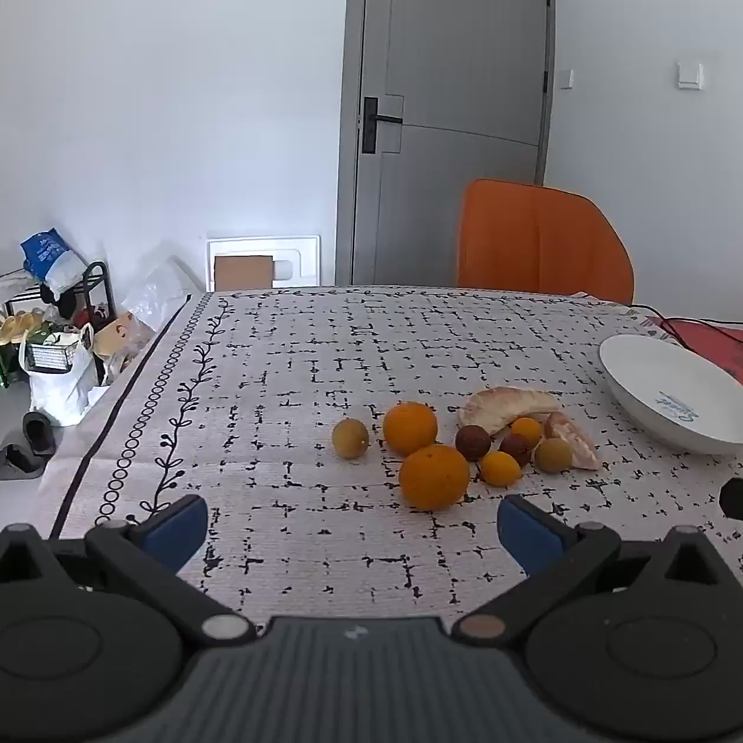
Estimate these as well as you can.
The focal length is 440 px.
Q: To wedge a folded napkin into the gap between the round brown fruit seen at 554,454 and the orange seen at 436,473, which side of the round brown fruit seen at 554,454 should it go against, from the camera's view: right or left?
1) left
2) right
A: 1)
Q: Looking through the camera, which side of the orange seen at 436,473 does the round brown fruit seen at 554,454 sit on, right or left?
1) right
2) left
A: 1)
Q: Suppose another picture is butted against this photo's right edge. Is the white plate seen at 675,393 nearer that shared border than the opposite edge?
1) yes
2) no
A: 1)
